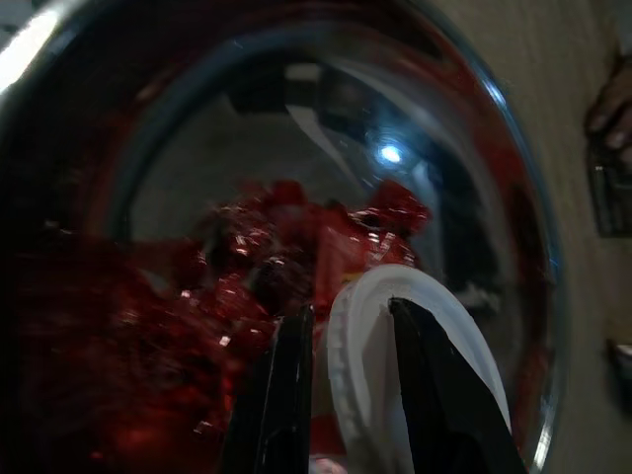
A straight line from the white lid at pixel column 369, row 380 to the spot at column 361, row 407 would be 0.7 centimetres long.
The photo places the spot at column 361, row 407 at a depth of 8.9 centimetres.
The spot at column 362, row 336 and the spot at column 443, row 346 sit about 2.2 centimetres from each other.
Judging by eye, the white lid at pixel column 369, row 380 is 9.4 centimetres from the camera.
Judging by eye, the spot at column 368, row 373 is 9.4 centimetres from the camera.
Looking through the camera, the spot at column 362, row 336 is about 10.1 centimetres away.
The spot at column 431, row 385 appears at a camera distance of 7.6 centimetres.
